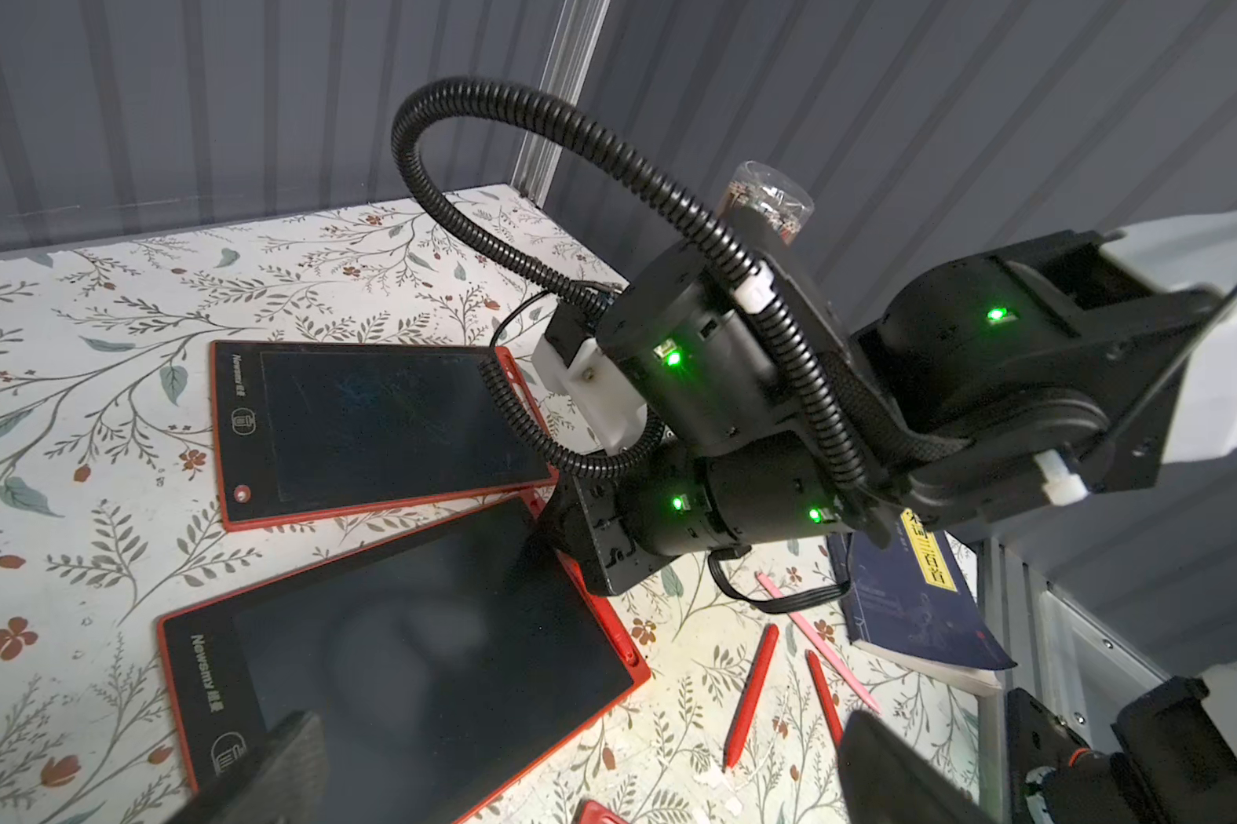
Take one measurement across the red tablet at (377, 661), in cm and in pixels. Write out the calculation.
Real size ~ 14.4 cm
Edges: (311, 568), (481, 806)
Size in the image = sqrt((481 - 311)**2 + (806 - 568)**2) = 292 px
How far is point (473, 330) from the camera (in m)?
0.480
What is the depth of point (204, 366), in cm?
34.6
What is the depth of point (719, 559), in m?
0.253
